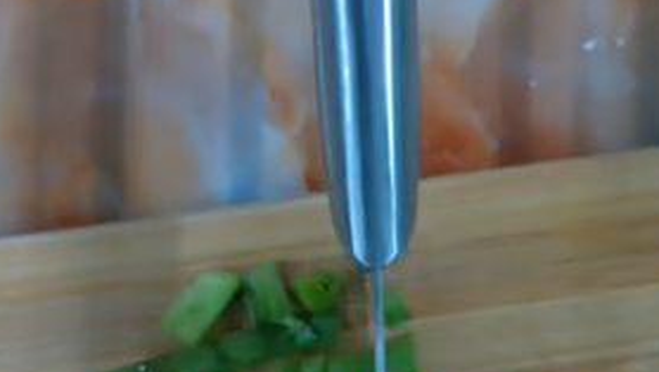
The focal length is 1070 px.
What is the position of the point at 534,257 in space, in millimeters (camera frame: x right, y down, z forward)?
(58, 20, 298)

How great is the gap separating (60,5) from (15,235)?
6.9cm

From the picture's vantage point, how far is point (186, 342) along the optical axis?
0.978 feet

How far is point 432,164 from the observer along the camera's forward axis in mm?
319

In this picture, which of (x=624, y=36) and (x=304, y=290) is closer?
(x=304, y=290)

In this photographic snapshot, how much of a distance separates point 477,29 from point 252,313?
10.8cm

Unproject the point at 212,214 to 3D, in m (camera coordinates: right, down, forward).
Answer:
(-0.033, 0.008, 0.305)

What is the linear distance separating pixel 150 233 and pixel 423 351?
0.084 metres

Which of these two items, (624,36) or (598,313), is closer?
(598,313)

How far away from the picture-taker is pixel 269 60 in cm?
32.5

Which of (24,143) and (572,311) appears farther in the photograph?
(24,143)

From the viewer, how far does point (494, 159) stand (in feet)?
1.043

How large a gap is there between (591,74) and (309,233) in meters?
0.097

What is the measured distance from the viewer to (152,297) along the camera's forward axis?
0.302m

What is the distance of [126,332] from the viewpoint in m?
0.301

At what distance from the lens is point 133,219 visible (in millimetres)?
322

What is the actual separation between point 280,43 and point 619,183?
108 millimetres

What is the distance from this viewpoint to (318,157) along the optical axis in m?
0.322

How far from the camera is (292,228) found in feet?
0.995

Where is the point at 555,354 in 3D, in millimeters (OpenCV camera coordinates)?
(64, 47, 295)

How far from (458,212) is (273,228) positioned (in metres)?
0.052
